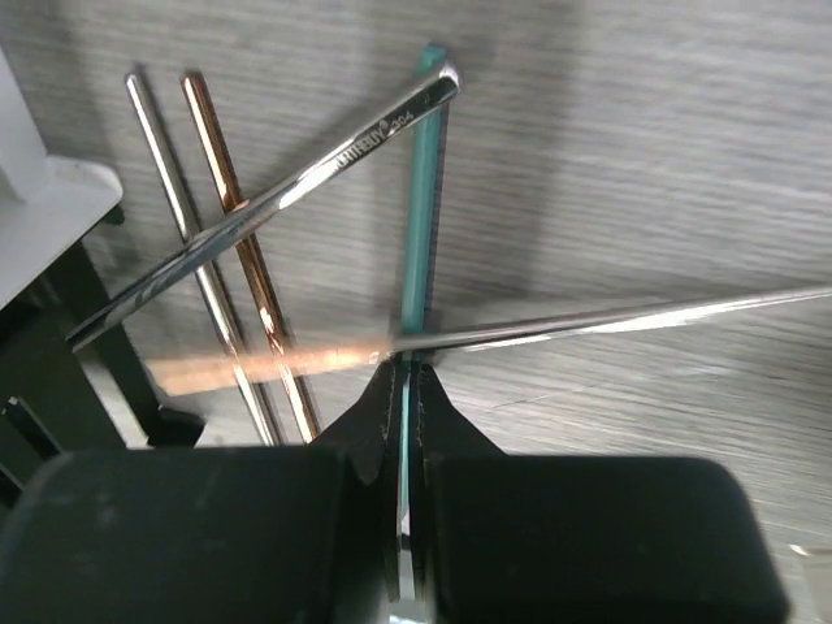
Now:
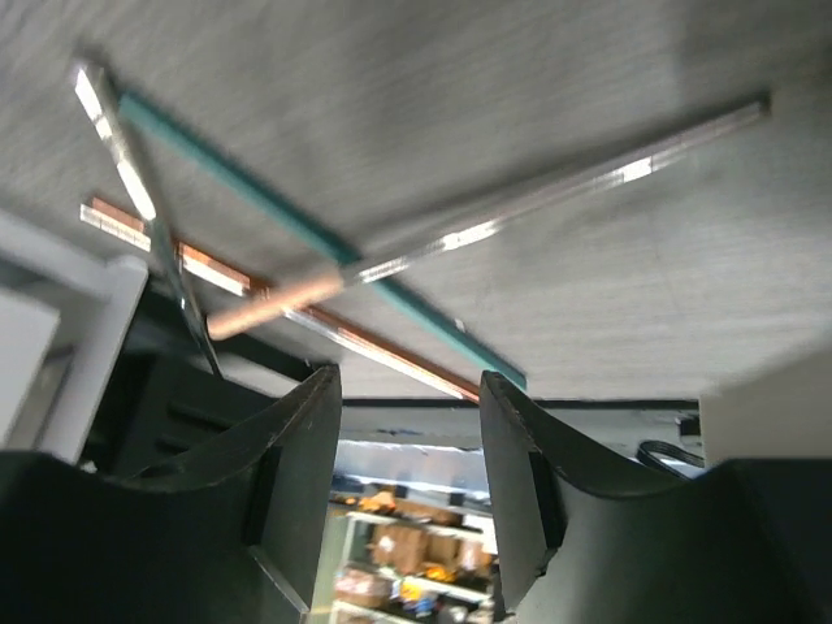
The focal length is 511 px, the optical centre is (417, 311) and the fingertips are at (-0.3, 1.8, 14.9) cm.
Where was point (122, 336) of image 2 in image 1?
[33, 276]
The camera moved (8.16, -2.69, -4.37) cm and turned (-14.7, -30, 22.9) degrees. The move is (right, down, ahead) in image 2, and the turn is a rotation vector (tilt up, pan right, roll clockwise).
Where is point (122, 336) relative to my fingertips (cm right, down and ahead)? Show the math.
In image 1: (33, 276)
Lens distortion: small
Without the rotation = (33, 276) rotated by (14.7, 30, -22.9) degrees = (337, 240)
Shift in x = 337 - 122 = 215 px
Pixels from centre = 337 - 417 = -80 px
Depth = (focal length * move right - pixels from centre * move ahead) / shift = (511 * 8.16 - (-80) * (-4.37)) / 215 = (4169.76 - 349.6) / 215 = 3820.16 / 215 = 17.8 cm
Right of the camera = (x - centre x) * depth / focal length = (122 - 417) * 17.8 / 511 = -10.3 cm
Down from the camera = (y - centre y) * depth / focal length = (336 - 311) * 17.8 / 511 = 0.9 cm
From the fingertips = (right, down, depth) - fingertips = (-10.3, 0.9, 17.8) - (-0.3, 1.8, 14.9) = (-10.0, -0.9, 2.9) cm
Is that point where the fingertips would close? no
